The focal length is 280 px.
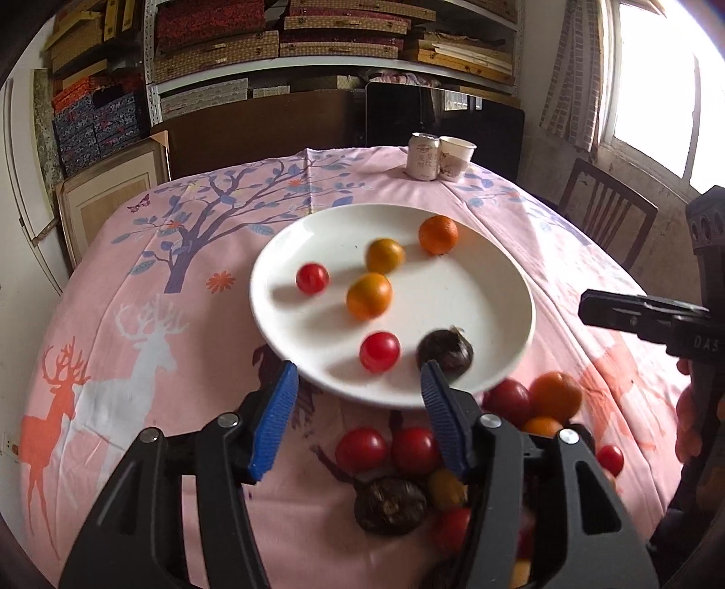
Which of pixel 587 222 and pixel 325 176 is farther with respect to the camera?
pixel 587 222

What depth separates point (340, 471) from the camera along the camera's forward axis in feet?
0.498

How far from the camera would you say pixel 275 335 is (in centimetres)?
19.0

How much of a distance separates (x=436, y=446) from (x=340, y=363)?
9.1 cm

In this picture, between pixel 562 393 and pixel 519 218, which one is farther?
pixel 519 218

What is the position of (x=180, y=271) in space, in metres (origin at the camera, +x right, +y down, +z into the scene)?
(-0.213, -0.032, 0.282)

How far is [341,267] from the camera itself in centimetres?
28.6

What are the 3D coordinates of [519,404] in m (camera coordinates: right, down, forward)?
(0.105, 0.069, 0.151)

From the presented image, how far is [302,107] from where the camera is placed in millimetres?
954

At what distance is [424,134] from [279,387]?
56.2 centimetres

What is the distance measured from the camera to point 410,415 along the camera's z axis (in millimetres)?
182

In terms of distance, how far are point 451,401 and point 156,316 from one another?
278 millimetres

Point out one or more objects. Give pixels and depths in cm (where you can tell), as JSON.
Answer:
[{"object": "white plate", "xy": [494, 290], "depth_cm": 26.0}, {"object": "paper cup", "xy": [456, 159], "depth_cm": 47.4}, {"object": "drink can", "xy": [422, 156], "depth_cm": 47.3}, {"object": "dark brown fruit", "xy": [447, 351], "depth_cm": 18.2}, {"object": "wooden chair", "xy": [607, 213]}]

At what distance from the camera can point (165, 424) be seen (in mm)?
158

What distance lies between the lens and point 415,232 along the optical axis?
32.5 centimetres

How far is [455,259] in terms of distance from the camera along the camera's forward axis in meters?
0.302

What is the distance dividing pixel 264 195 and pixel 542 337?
0.457m

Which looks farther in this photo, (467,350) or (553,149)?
(553,149)
